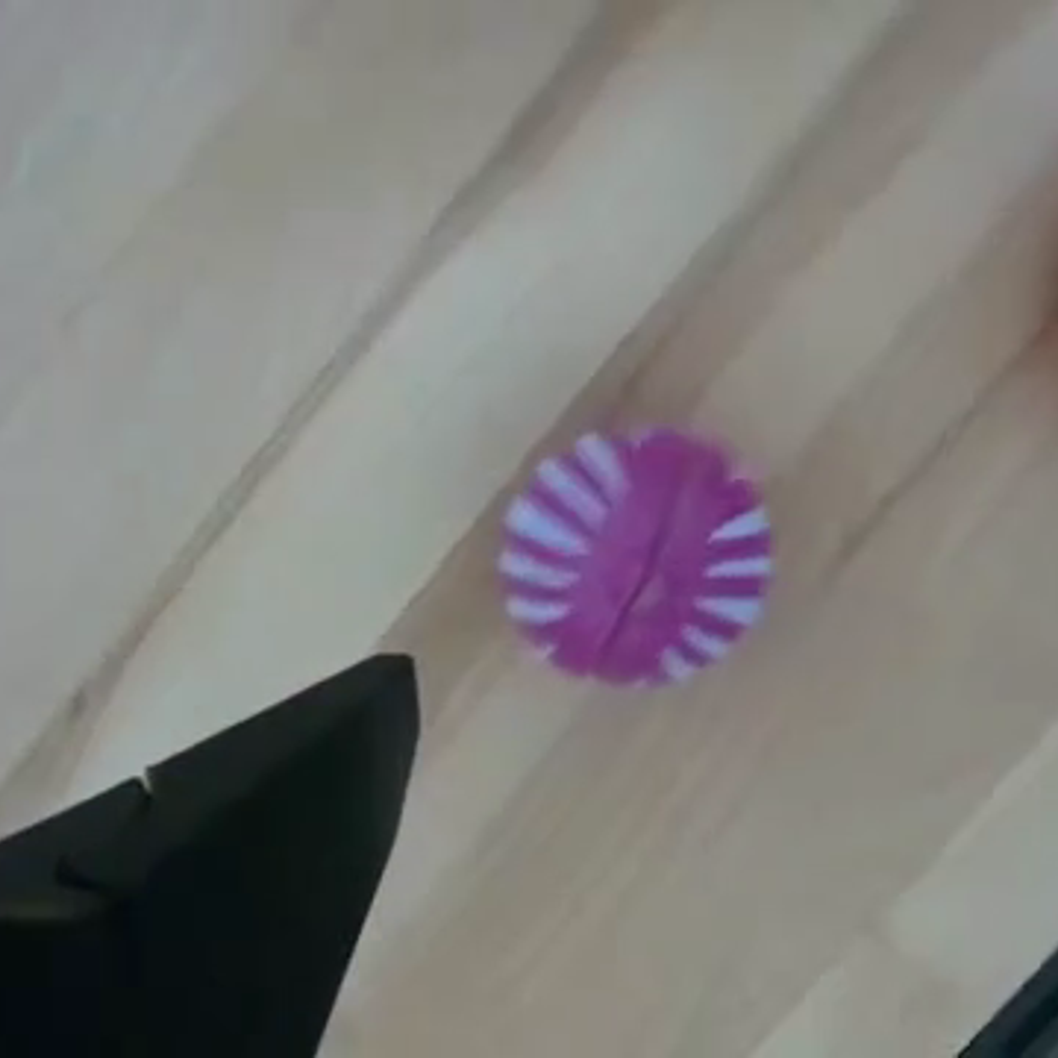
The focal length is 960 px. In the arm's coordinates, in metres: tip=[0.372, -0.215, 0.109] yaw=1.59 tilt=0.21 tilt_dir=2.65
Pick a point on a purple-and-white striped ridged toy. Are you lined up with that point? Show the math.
Purple-and-white striped ridged toy: at (639, 553)
Going straight down, the gripper lands at: (687, 574)
Gap right in the image ≈ -0.009 m
Gap up in the image ≈ 0.004 m
Image right, in the arm's axes = (cos(yaw), sin(yaw)) = (cos(1.59), sin(1.59)) = (-0.019, 1.000)
Image up, in the arm's axes = (-sin(yaw), cos(yaw)) = (-1.000, -0.019)
Move = gap right × image right + gap up × image up = -0.009 × (-0.019, 1.000) + 0.004 × (-1.000, -0.019) = (-0.004, -0.009) m
Goal = tip + move = (0.372, -0.215) + (-0.004, -0.009) = (0.368, -0.224) m
Distance to move = √((-0.004)² + (-0.009)²) = 0.010 m
Lined up (within 0.02 m)? 0.010 < 0.02, so yes
